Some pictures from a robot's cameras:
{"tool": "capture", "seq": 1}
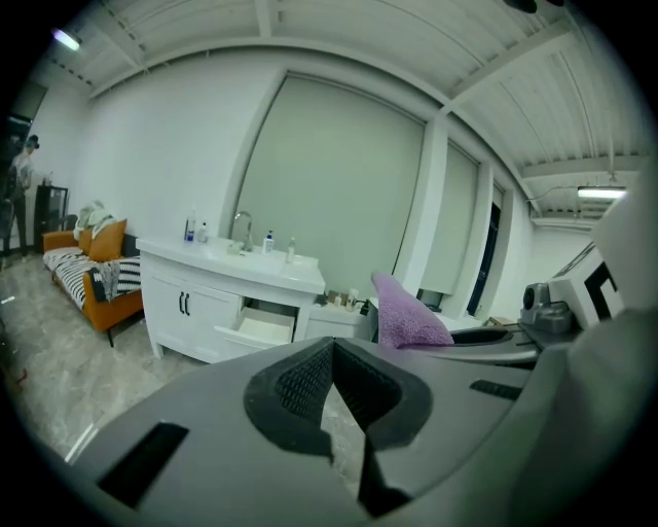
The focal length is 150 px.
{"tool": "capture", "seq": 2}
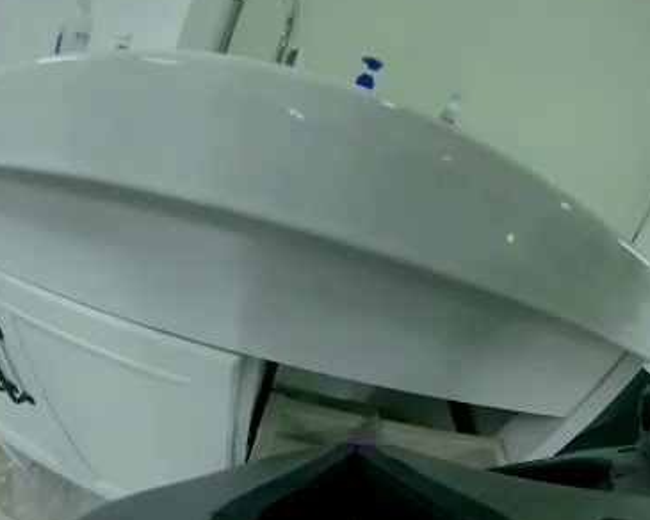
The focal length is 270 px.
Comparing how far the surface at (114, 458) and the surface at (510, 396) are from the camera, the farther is the surface at (114, 458).
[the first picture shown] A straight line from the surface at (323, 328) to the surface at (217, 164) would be 150.6 cm long.
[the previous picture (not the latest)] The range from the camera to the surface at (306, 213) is 121.2 cm.
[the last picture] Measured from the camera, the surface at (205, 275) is 13.3 cm away.
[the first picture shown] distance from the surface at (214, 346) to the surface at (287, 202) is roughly 109.2 cm
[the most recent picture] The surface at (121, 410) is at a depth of 18.6 cm.
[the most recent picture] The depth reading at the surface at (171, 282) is 13.6 cm.
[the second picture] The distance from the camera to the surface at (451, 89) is 51.1 cm.
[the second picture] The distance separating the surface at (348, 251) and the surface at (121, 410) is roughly 24.2 cm.
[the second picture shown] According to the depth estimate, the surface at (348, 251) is 12.2 cm from the camera.
